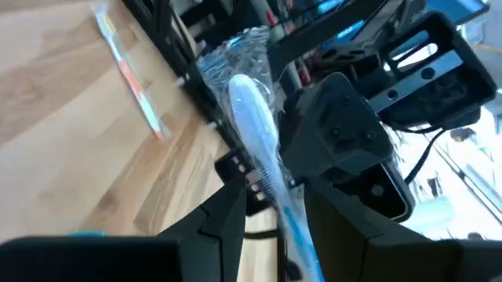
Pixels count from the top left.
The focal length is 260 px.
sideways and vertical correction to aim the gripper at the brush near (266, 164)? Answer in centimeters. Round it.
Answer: 0cm left, 1cm up
